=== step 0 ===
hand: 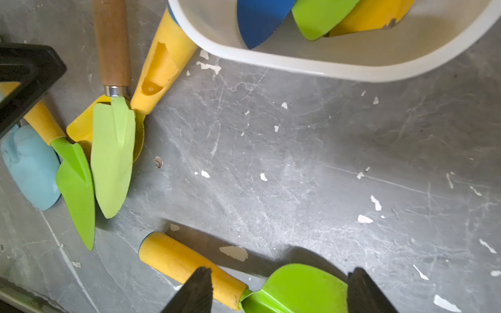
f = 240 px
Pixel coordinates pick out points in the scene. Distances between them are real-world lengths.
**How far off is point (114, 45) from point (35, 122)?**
0.139 meters.

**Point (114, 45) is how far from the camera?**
0.205 meters.

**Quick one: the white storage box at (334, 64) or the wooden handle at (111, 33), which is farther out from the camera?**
The wooden handle.

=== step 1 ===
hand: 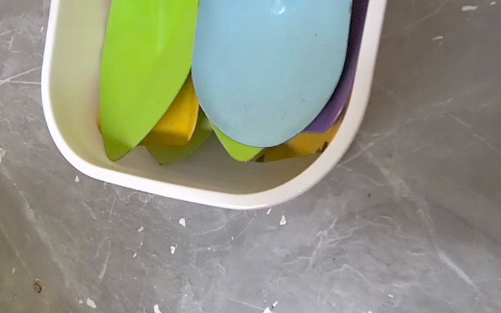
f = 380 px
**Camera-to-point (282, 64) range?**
0.180 meters.

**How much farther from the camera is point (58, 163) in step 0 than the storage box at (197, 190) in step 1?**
0.124 meters.

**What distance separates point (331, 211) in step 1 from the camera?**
0.210 meters.

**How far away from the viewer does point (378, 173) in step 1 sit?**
0.206 meters.

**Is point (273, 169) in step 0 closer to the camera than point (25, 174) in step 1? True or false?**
True.

